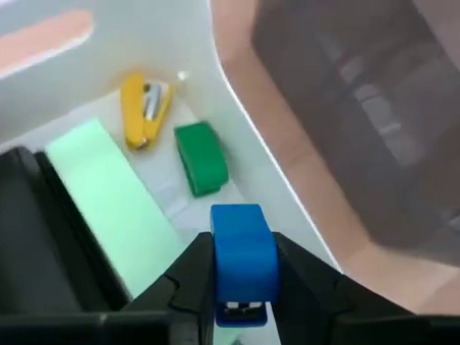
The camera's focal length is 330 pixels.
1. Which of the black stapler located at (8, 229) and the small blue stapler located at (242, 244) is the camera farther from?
It's the black stapler.
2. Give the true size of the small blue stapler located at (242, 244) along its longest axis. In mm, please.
36 mm end to end.
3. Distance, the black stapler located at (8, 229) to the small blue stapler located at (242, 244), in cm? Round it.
Straight line: 9 cm.
